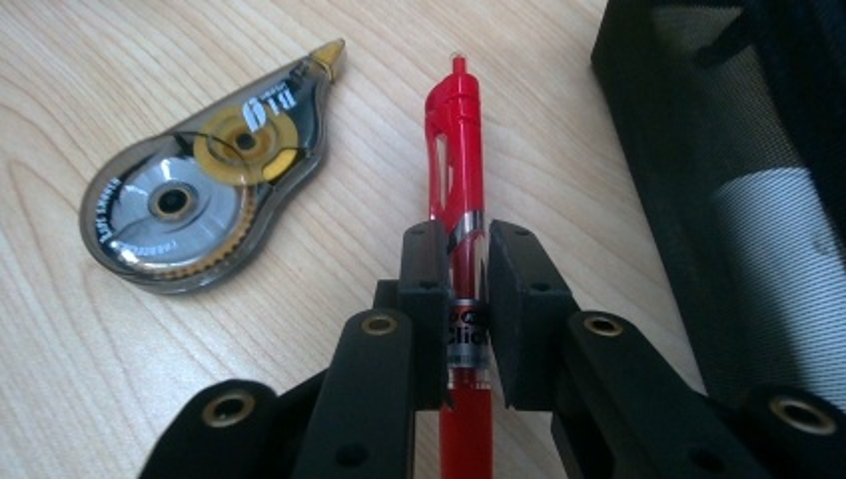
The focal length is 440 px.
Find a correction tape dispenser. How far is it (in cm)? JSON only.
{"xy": [198, 196], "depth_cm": 12.4}
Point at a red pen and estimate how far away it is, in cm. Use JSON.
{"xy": [453, 214], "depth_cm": 11.2}
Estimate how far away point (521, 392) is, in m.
0.080
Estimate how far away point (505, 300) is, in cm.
8.6
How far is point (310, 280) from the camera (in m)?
0.129
